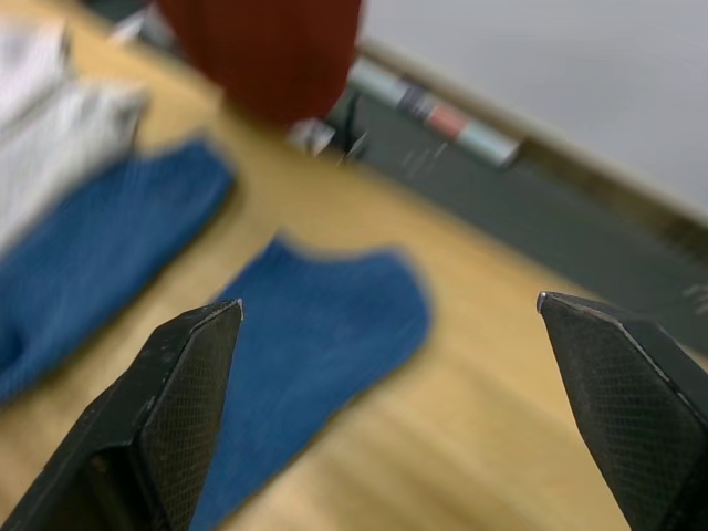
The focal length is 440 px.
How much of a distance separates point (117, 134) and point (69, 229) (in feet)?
0.24

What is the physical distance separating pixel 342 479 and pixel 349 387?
0.130 feet

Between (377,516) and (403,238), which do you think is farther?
(403,238)

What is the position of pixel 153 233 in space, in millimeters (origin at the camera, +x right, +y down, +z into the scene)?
(-114, -17, 243)

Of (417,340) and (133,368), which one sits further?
(417,340)

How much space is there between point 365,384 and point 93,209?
190 mm

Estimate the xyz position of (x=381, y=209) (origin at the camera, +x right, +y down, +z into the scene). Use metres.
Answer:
(0.015, -0.031, 0.253)

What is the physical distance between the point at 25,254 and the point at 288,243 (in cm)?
14.5

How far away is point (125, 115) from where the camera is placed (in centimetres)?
28.5

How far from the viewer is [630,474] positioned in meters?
0.07

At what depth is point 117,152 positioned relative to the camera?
0.889ft

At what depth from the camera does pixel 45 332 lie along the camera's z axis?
21.4cm

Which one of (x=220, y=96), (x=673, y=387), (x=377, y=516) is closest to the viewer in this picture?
(x=673, y=387)

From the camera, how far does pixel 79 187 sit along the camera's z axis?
10.35 inches

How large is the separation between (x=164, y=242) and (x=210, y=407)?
0.18 meters

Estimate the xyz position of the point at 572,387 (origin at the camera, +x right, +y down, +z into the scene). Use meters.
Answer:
(0.046, 0.026, 0.091)

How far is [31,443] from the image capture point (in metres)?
0.20

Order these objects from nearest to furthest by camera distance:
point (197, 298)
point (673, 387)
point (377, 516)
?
point (673, 387) → point (377, 516) → point (197, 298)

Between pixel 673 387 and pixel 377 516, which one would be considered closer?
pixel 673 387

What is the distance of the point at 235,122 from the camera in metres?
0.29

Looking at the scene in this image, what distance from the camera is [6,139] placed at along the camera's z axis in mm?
282

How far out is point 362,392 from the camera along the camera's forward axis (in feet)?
0.68

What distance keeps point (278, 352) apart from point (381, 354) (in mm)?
50
